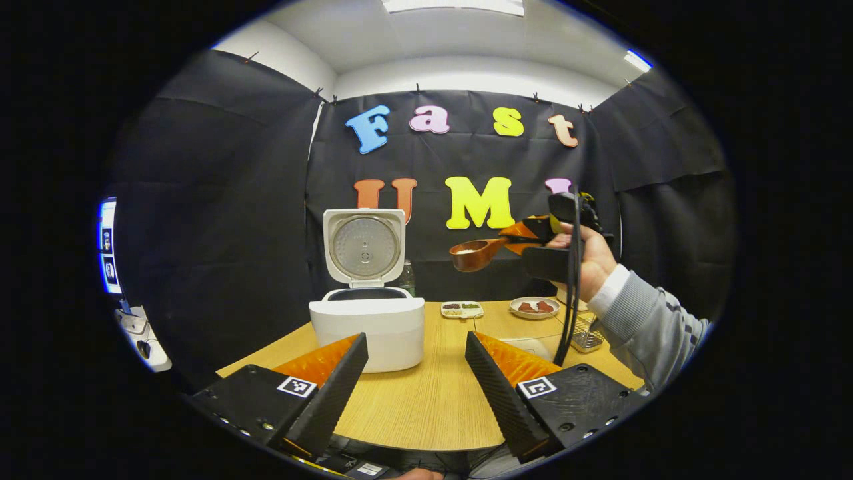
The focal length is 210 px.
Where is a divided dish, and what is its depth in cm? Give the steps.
Location: (462, 309)
Opposite edges: (440, 310), (483, 310)
Size in the image = 483 - 440 = 43 px
Real size: about 15.5 cm
Distance from the camera = focal length * real size / size in the image = 210 * 15.5 / 43 = 75.7 cm
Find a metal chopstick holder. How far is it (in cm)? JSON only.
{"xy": [586, 339], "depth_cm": 36.5}
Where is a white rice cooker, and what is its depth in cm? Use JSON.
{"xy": [366, 327], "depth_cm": 32.9}
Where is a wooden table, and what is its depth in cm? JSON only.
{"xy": [426, 400], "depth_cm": 26.8}
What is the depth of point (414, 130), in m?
0.982
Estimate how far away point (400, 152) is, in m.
0.993
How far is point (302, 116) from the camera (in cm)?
84.6
